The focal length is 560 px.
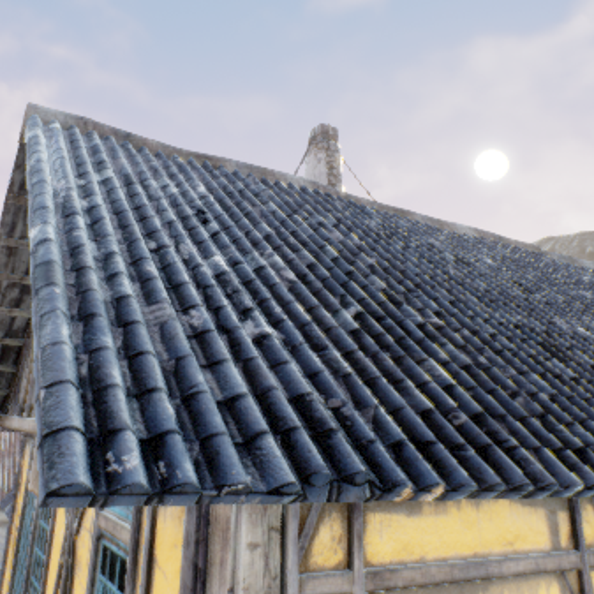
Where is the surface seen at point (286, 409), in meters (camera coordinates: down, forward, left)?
(0.47, 2.50, 0.06)

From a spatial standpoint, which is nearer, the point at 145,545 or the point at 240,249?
the point at 145,545

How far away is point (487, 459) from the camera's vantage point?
2954 millimetres

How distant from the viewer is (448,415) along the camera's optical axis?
318 cm

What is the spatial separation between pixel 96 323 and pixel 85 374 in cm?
31

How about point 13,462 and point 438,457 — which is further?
point 13,462

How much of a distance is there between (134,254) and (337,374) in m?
1.37

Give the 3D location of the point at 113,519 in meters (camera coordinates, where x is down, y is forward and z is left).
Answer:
(1.45, 3.84, 1.23)

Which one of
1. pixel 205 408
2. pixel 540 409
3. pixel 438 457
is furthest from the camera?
pixel 540 409

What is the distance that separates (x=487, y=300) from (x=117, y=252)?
356 centimetres

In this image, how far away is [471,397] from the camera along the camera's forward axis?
3.53 meters

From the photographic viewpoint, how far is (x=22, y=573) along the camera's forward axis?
6.08 m

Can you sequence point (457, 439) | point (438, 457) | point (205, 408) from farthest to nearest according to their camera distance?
1. point (457, 439)
2. point (438, 457)
3. point (205, 408)

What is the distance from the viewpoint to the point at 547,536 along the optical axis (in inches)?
152

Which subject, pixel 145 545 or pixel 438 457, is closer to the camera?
pixel 438 457

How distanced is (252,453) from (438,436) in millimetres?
1129

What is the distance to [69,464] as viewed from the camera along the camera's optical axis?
5.74ft

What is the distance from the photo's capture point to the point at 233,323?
3.00 meters

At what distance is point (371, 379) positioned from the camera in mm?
3152

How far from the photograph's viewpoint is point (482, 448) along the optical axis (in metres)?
3.00

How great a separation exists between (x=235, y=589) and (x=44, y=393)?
1279mm

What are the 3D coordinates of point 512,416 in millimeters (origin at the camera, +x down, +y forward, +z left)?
(664, 3517, -1210)

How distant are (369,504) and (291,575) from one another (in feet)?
1.87
